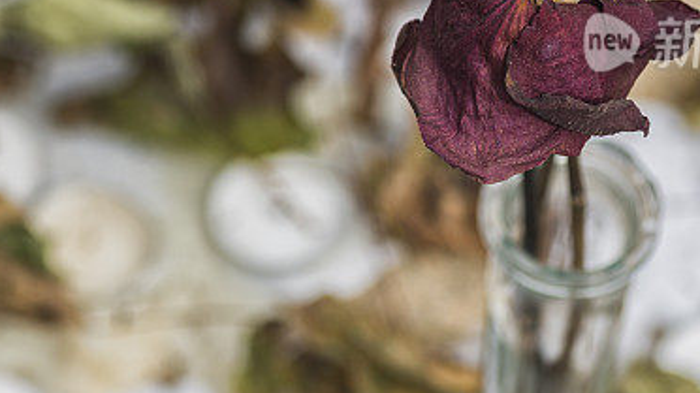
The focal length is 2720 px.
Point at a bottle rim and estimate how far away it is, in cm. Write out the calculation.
Pixel: (601, 187)
Edges: (493, 256), (659, 198)
Size in the image = √((659 - 493)² + (256 - 198)²) = 176 px
Real size ≈ 2.8 cm
Distance from the camera = focal length · real size / size in the image = 2720 · 2.8 / 176 = 43.3 cm
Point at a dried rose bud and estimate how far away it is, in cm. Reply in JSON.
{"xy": [533, 55], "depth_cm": 35.0}
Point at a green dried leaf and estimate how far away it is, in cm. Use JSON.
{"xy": [352, 371], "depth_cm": 56.7}
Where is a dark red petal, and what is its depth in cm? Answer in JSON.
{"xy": [473, 81], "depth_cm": 35.6}
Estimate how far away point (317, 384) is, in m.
0.571
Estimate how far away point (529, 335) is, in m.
0.443
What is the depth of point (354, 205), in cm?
59.9
